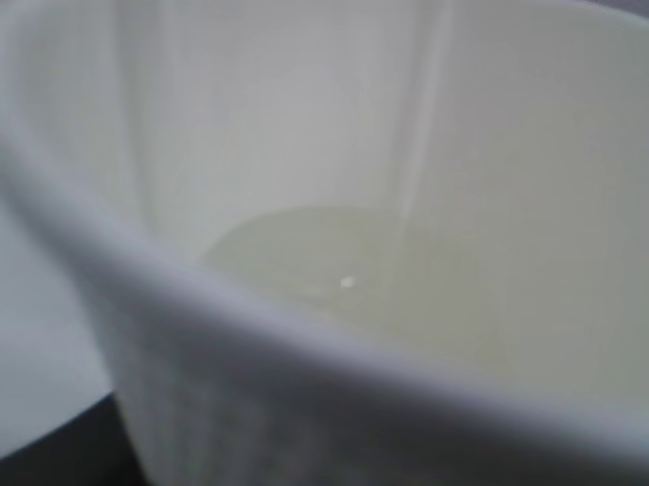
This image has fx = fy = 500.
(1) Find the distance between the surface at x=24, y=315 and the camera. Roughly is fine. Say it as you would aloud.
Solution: two hundred forty-four millimetres
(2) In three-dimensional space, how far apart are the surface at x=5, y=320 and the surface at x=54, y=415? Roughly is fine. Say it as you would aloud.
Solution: sixty-one millimetres
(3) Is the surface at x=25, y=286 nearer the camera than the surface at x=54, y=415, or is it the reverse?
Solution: the surface at x=54, y=415
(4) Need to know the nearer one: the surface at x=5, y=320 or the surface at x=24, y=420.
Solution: the surface at x=24, y=420
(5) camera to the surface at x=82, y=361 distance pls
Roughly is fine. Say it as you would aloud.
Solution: two hundred twenty-eight millimetres
